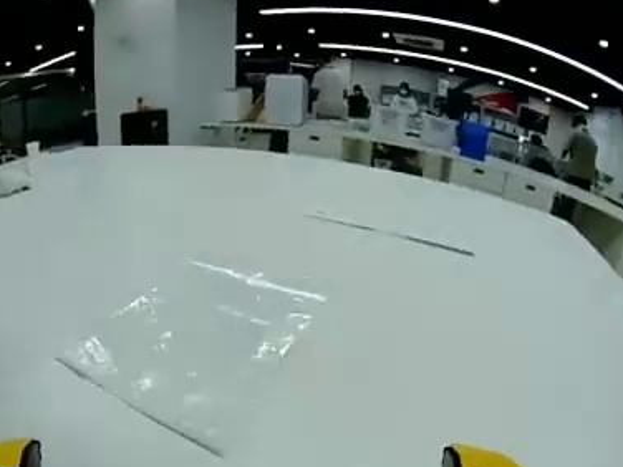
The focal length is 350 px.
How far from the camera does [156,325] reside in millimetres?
287

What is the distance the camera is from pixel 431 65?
228.06 inches

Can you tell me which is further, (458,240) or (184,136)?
(184,136)

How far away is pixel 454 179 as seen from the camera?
232.2 cm

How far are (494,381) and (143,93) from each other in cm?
292.1

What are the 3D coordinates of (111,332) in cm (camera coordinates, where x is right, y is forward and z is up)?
(-17.7, 26.6, -8.7)

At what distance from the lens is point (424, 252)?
524 mm

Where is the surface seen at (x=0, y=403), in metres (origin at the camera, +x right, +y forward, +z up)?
(-0.227, 0.159, -0.123)

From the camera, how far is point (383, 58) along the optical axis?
5.876 m

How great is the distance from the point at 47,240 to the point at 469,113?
6.501m

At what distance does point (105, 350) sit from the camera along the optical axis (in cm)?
24.4

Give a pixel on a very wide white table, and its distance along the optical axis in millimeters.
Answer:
[370,401], 237 millimeters

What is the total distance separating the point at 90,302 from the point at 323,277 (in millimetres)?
265

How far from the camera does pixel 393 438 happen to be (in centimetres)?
20.6

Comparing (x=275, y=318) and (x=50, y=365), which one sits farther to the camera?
(x=275, y=318)

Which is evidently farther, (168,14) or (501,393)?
(168,14)

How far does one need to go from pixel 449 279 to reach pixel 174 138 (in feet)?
8.417

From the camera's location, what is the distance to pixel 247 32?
17.509 feet
